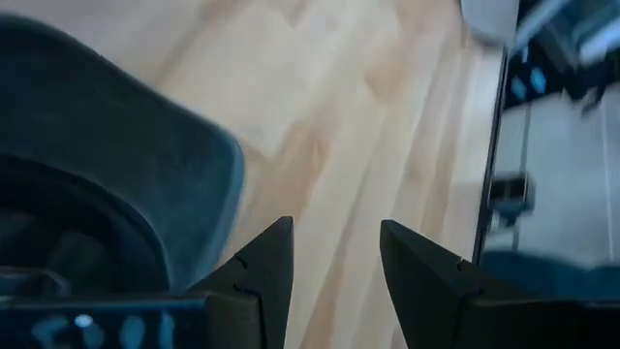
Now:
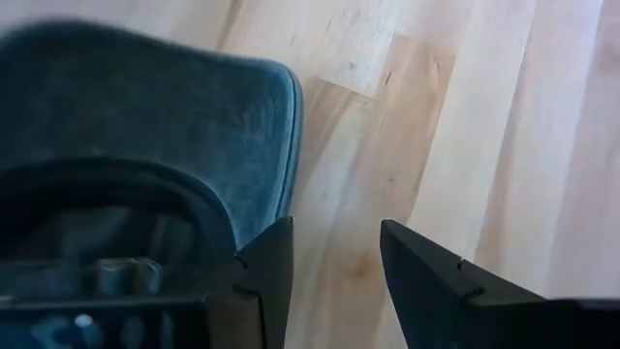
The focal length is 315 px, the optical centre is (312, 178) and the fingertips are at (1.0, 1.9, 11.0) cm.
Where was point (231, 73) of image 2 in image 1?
[182, 122]
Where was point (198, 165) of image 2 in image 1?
[134, 193]
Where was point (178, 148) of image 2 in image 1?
[116, 174]
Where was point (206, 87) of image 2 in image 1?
[156, 127]
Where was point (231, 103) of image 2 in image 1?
[175, 147]
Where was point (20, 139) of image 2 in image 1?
out of view
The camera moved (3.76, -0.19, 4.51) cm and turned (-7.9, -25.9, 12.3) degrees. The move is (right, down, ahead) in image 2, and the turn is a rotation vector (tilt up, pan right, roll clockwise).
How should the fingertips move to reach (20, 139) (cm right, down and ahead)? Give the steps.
Same point in image 1: out of view, so can't triangulate
Estimated depth ≈ 14.2 cm
Right of the camera = (x − centre x) × depth ÷ focal length = (20 − 312) × 14.2 ÷ 315 = -13.2 cm
Down from the camera = (y − centre y) × depth ÷ focal length = (139 − 178) × 14.2 ÷ 315 = -1.8 cm
From the fingertips = (right, down, depth) − fingertips = (-13.2, -1.8, 14.2) − (1.0, 1.9, 11.0) = (-14.2, -3.7, 3.2) cm
Between the fingers? no
